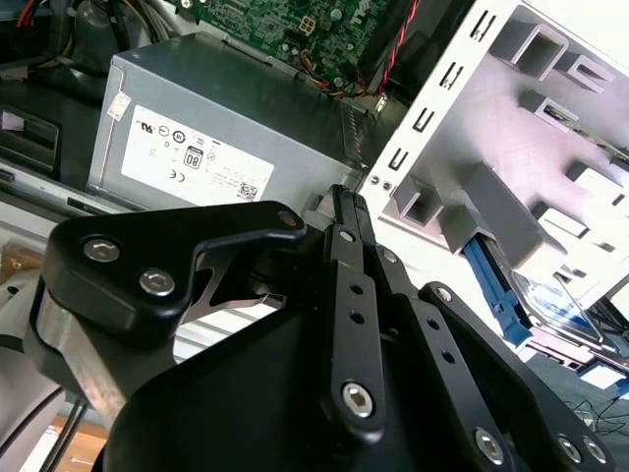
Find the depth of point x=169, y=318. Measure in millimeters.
71mm
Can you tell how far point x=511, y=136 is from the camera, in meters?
0.352m
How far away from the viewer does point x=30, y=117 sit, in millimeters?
206mm
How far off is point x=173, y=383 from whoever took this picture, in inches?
2.4in
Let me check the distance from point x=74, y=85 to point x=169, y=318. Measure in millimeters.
352mm
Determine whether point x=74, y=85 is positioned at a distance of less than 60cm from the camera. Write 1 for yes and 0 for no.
1
